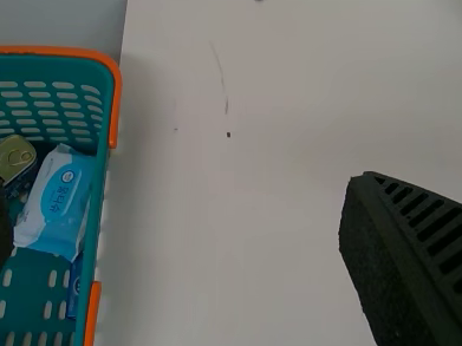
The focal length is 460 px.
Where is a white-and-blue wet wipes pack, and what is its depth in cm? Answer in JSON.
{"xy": [51, 222], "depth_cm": 55.1}
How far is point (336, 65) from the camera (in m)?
0.554
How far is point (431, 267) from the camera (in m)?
0.081
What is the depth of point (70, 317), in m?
0.531
